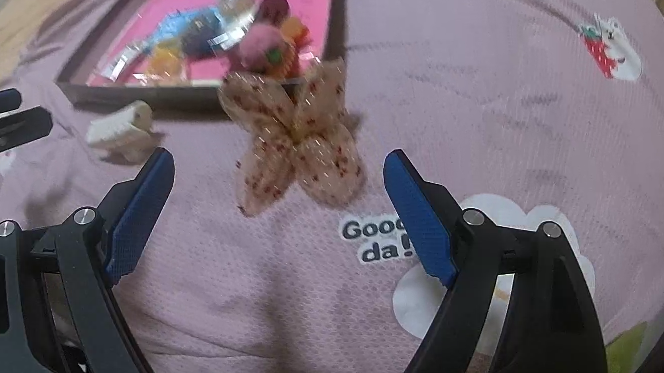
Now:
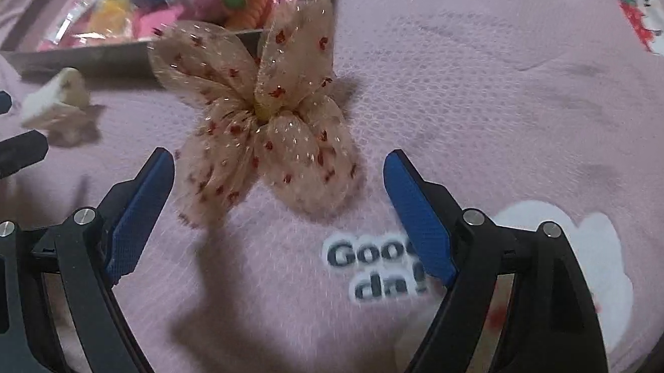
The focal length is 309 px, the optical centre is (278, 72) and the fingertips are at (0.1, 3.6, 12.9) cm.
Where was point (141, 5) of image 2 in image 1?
[191, 54]
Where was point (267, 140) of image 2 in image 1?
[301, 154]
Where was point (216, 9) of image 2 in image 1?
[260, 63]
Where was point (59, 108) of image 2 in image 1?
[132, 134]
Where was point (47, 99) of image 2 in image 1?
[120, 127]
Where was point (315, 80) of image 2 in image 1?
[333, 113]
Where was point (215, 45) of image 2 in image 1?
[267, 91]
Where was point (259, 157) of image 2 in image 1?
[295, 166]
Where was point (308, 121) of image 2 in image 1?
[329, 140]
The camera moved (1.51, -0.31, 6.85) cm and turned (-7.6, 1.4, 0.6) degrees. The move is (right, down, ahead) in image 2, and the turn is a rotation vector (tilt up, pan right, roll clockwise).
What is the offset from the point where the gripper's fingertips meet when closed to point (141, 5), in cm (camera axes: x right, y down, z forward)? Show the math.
In image 1: (191, 54)
Lens distortion: too large to triangulate
Depth by eye ≈ 22.9 cm
Right of the camera ≈ -11.1 cm
Down from the camera ≈ -5.5 cm
From the fingertips = (right, down, depth) − fingertips = (-11.1, -5.5, 22.9) − (0.1, 3.6, 12.9) = (-11.2, -9.1, 10.0) cm
Between the fingers? no
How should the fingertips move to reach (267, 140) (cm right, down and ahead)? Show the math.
In image 1: (301, 154)
Lens distortion: small
With the camera's turn undone = (301, 154) rotated by (7.6, -1.4, -0.6) degrees = (294, 111)
Shift in y = 111 − 140 = -29 px
Pixels from centre = 111 − 72 = 39 px
Depth = (focal length × move down − pixels from centre × move ahead) ÷ shift = (309 × (-0.31) − 39 × 6.85) ÷ (-29) = (-95.79 − 267.15) ÷ (-29) = -362.94 ÷ (-29) = 12.5 cm
Right of the camera = (x − centre x) × depth ÷ focal length = (267 − 278) × 12.5 ÷ 309 = -0.4 cm
Down from the camera = (y − centre y) × depth ÷ focal length = (140 − 72) × 12.5 ÷ 309 = 2.8 cm
From the fingertips = (right, down, depth) − fingertips = (-0.4, 2.8, 12.5) − (0.1, 3.6, 12.9) = (-0.5, -0.8, -0.4) cm
Between the fingers? yes
